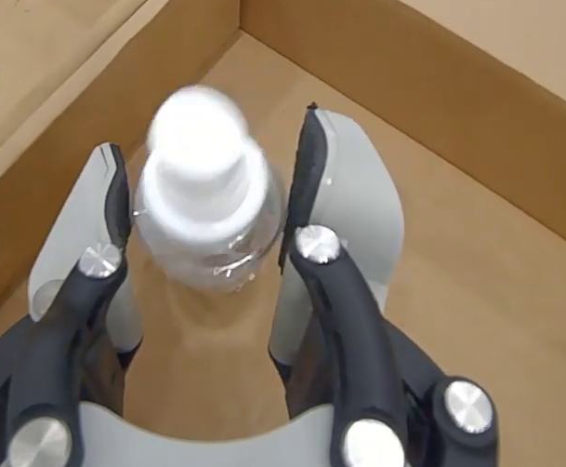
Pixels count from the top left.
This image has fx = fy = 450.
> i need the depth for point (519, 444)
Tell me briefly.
Estimated at 20.5 cm.
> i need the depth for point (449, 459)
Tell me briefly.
Estimated at 7.2 cm.
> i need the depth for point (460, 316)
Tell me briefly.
Estimated at 21.1 cm.
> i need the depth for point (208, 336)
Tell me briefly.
Estimated at 19.6 cm.
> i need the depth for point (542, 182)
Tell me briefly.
Estimated at 20.0 cm.
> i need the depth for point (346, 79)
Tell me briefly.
Estimated at 21.2 cm.
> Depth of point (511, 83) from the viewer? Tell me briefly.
It's about 16.6 cm away.
